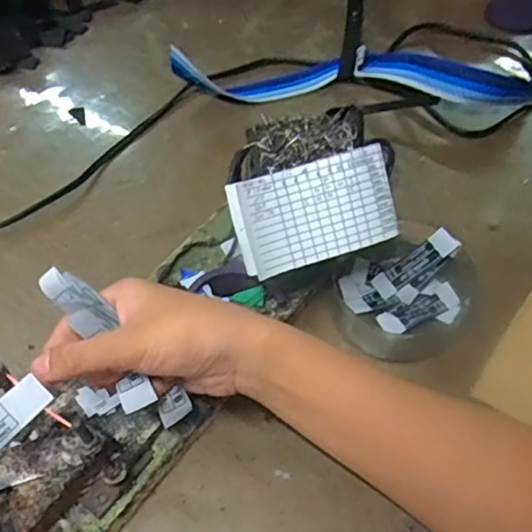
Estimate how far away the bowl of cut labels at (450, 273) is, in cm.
42.5
